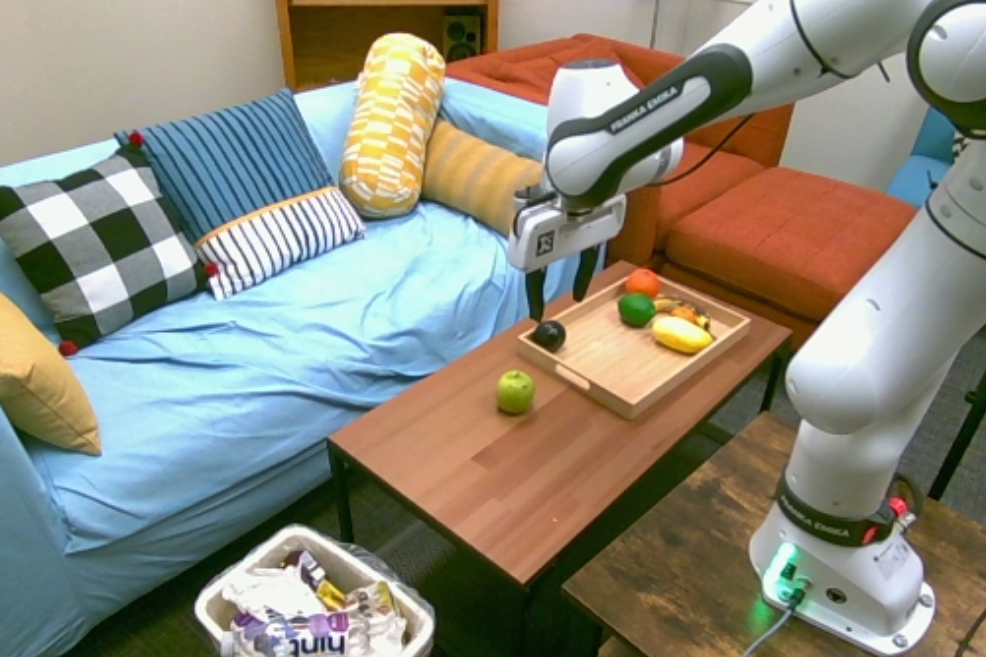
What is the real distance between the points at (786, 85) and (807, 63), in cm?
2.7
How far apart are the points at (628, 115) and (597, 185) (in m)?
0.084
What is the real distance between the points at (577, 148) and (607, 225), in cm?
26.6
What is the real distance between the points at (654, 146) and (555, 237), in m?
0.254
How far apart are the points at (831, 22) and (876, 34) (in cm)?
3.9
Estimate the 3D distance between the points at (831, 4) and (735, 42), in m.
0.088
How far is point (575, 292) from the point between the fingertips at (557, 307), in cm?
4.2
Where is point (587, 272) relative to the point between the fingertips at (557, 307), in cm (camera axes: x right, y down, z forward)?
4.2, -5.1, -1.1
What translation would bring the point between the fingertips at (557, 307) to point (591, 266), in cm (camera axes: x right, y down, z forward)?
4.7, -5.9, -1.1
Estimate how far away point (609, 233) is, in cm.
111.4
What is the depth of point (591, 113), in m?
0.940
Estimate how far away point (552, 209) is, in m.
1.018
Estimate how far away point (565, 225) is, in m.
1.043
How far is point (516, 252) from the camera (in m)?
1.017
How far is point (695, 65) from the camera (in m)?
0.748
